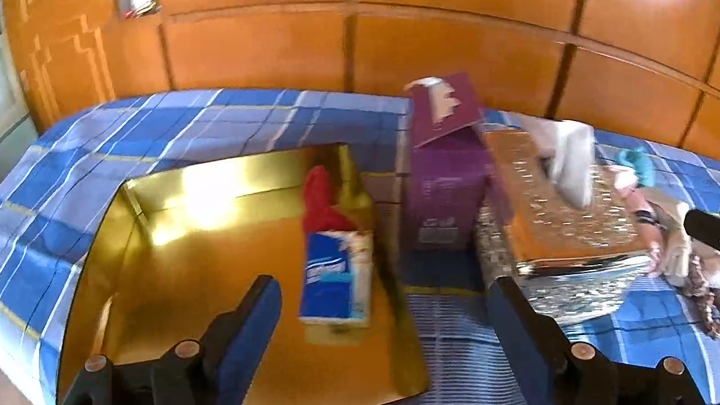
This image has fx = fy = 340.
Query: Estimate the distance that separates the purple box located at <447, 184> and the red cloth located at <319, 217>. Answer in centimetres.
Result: That's roughly 11.9 centimetres.
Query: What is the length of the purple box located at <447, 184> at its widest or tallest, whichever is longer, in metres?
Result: I'd guess 0.160 metres.
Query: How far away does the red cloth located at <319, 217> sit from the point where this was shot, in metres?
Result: 0.308 metres, roughly.
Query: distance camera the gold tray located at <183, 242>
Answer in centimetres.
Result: I'd say 31.8 centimetres.
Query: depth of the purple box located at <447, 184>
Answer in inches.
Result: 10.6 inches from the camera.
